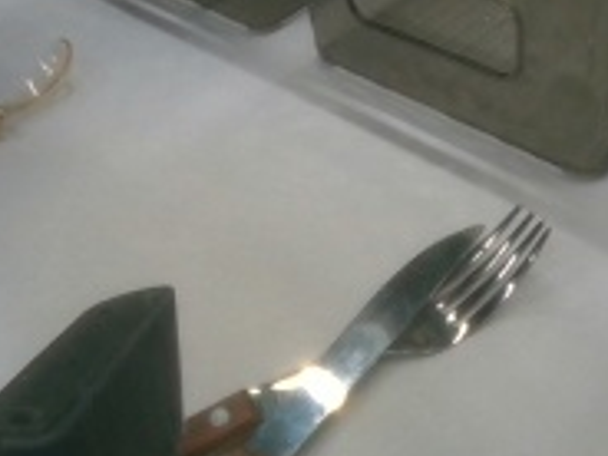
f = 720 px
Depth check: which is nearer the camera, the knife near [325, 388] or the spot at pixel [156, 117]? knife near [325, 388]
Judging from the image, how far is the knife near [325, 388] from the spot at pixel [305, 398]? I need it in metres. 0.007
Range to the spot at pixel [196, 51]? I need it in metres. 0.365
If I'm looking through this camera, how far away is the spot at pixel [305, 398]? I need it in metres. 0.207
